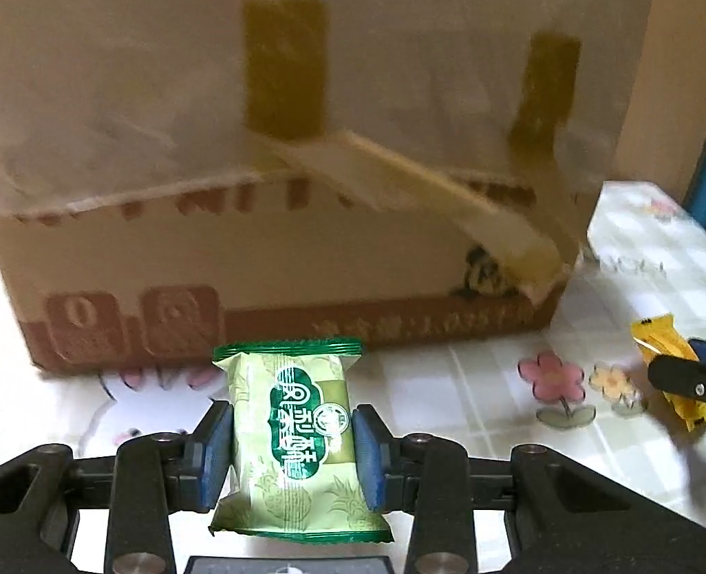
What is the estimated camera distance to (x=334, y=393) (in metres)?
0.14

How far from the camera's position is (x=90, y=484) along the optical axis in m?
0.09

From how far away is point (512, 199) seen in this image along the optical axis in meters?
0.22

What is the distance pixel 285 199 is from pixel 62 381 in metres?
0.15

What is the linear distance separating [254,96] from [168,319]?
116mm

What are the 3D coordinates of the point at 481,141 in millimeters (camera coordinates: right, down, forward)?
(52, -58, 199)

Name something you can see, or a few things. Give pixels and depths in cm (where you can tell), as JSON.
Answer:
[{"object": "yellow packet", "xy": [662, 337]}, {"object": "taped cardboard box", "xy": [274, 137], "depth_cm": 17.7}, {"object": "green snack packet", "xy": [298, 447], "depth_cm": 13.1}]

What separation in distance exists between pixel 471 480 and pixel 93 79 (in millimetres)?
154

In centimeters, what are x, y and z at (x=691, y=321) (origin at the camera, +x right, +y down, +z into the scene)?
(27.7, 2.5, 36.0)

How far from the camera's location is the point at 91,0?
12.4cm

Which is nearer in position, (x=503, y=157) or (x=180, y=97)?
(x=180, y=97)

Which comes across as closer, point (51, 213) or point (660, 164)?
point (51, 213)

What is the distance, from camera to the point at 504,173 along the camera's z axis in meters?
0.21

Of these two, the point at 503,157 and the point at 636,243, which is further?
the point at 636,243

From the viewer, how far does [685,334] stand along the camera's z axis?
344 mm

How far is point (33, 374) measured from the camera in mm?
236

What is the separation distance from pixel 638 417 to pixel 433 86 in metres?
0.23

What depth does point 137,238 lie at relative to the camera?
0.20m
